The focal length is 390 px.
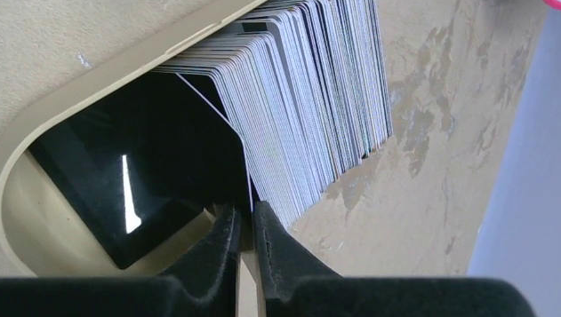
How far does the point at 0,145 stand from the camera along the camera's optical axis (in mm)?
142

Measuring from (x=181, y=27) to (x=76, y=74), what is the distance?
0.05 meters

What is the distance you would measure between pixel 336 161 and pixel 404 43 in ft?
0.50

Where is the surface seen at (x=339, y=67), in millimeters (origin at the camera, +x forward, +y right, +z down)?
(170, 25, -39)

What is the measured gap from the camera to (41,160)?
0.15 metres

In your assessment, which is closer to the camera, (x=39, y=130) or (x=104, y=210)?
(x=39, y=130)

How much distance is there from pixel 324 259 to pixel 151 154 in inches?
7.05

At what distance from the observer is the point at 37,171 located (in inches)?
6.05

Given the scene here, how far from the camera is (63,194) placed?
16.2 cm

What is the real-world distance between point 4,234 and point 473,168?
42.7 centimetres

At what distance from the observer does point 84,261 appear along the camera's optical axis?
0.570ft

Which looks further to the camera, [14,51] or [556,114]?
[556,114]

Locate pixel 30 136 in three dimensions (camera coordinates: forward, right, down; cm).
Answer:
(12.4, -8.5, -0.8)

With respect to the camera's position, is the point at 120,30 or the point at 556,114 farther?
the point at 556,114

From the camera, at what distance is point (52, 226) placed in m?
0.16

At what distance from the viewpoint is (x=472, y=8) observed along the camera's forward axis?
33.4 centimetres

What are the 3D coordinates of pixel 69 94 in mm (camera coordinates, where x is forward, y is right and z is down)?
(142, -81, -25)

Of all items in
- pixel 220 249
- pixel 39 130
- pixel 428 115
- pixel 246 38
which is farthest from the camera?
pixel 428 115

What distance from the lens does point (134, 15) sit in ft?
0.54

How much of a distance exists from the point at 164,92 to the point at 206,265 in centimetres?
9.6

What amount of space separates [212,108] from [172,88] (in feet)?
0.08

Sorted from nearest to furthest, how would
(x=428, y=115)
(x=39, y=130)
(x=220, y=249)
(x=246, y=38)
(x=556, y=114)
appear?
(x=220, y=249) < (x=39, y=130) < (x=246, y=38) < (x=428, y=115) < (x=556, y=114)

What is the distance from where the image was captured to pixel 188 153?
0.543ft
